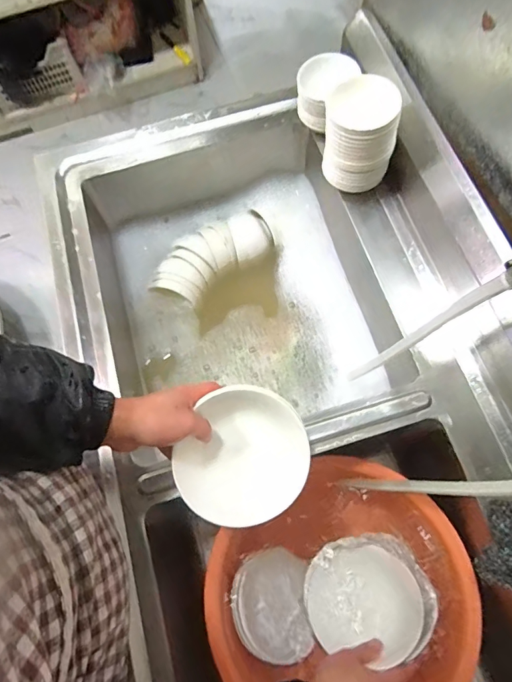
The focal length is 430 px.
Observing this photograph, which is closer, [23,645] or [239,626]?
[23,645]

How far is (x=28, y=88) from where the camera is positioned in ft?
5.530

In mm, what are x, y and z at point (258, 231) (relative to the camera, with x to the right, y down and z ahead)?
(6, -221, 874)

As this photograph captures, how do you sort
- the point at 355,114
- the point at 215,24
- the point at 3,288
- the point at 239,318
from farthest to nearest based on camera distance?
the point at 215,24 > the point at 3,288 > the point at 239,318 > the point at 355,114

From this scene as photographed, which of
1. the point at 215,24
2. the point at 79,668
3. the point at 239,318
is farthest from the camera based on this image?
the point at 215,24

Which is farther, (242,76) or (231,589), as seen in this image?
(242,76)

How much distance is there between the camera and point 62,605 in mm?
336

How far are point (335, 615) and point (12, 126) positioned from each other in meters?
2.062

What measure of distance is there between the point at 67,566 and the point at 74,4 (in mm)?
1973

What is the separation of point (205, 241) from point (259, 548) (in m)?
0.572

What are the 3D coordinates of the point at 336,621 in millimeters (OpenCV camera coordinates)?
(112, 390, 602)

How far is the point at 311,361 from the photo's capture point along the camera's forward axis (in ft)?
2.565

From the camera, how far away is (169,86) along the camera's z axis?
1.850m

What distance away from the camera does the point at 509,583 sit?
492 mm

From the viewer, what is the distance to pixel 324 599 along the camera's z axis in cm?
61.5

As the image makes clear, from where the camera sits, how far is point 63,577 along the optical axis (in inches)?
13.62

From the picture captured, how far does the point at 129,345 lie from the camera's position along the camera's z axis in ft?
2.753

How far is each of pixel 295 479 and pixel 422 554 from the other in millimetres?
294

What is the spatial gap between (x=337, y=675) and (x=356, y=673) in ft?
0.080

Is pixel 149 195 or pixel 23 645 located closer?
pixel 23 645

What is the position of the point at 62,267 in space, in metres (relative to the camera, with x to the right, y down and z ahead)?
(-0.306, -0.116, 0.682)

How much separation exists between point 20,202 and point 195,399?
1.554 meters

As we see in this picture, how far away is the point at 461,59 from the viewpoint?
543 millimetres
